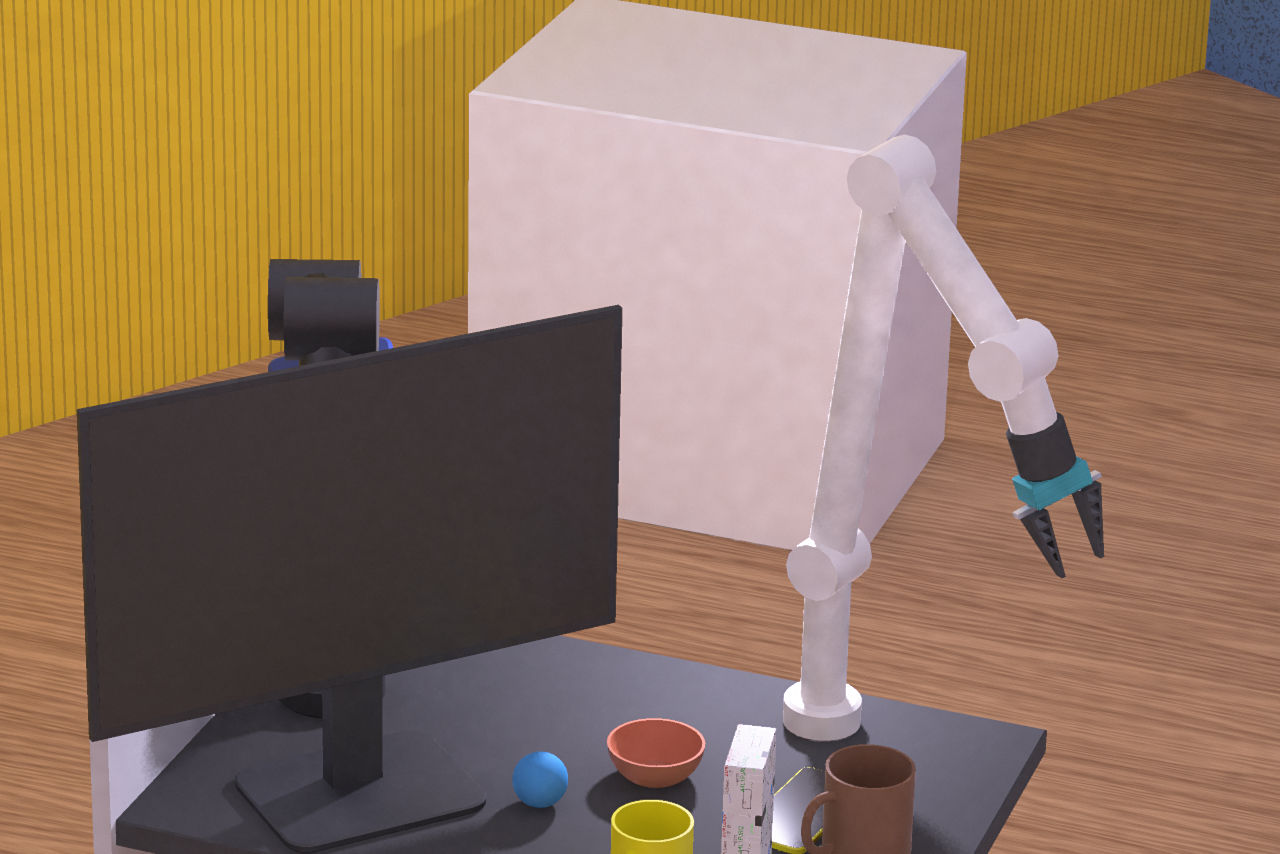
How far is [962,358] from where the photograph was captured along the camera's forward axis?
23.686 ft

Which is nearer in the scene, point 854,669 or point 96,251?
point 854,669

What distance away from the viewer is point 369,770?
436.6cm

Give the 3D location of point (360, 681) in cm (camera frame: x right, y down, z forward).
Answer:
(-28.0, 25.5, 431.7)

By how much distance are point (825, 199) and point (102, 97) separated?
3.997ft

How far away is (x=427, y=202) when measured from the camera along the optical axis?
23.887ft

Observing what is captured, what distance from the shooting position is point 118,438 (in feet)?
13.320

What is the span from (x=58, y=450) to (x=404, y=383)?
2.729 m

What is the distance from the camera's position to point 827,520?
4385mm

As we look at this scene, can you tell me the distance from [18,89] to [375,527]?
101.85 inches

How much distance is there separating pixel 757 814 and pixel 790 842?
0.652 ft

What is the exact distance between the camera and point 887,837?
4.219 m

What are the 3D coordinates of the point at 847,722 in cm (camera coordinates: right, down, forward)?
(21.5, 30.7, 447.8)

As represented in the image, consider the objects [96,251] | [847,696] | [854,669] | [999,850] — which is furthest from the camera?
[96,251]

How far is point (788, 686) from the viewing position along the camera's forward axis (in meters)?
4.589

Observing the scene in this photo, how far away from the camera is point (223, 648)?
4210 millimetres

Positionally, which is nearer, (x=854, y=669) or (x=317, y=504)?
(x=317, y=504)
